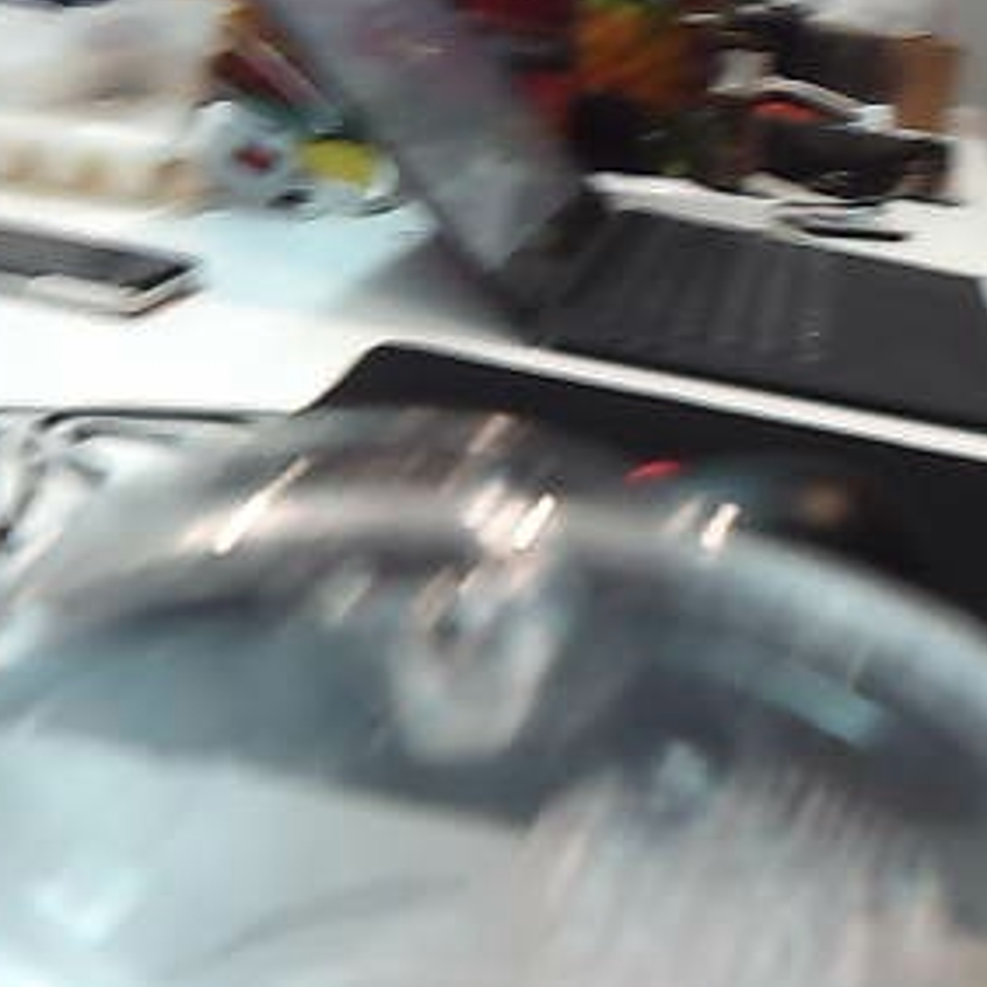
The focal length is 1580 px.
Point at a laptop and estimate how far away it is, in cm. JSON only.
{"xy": [680, 295], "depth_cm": 75.9}
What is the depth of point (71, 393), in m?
0.537
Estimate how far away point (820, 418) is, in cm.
64.6
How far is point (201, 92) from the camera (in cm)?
94.6
